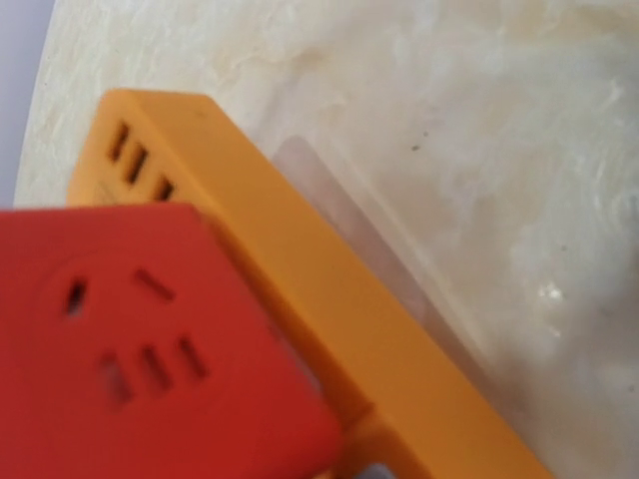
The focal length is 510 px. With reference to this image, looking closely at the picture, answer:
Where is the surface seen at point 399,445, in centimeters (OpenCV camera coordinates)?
(1.5, 3.6, 8.5)

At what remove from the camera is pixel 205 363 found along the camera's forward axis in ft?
0.24

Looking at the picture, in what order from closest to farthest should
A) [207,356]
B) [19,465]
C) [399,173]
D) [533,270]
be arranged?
[19,465], [207,356], [533,270], [399,173]

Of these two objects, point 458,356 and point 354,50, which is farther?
point 354,50

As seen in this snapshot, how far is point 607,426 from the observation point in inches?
3.75

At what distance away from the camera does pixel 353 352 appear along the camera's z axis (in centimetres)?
9.4

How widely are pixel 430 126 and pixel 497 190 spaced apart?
0.03 metres

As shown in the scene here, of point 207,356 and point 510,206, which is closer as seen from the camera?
point 207,356

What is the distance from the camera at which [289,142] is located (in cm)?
17.4

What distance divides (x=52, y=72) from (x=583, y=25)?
1.444ft

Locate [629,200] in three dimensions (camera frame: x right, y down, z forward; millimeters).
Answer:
(66, -8, 96)

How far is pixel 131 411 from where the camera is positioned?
0.201ft

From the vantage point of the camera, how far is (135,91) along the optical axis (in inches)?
4.90

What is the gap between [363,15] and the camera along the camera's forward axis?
15.3 centimetres

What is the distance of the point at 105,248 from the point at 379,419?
55 mm

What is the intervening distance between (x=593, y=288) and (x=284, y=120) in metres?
0.12

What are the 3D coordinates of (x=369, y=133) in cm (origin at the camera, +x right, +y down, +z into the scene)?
(1.6, -3.2, 14.8)

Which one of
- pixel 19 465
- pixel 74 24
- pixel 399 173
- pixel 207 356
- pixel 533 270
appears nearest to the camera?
pixel 19 465

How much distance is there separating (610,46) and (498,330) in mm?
70

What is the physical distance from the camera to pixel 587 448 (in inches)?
3.84

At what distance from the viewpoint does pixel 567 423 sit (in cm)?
10.1

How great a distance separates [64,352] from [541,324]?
9.6cm

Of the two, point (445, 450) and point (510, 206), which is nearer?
point (445, 450)
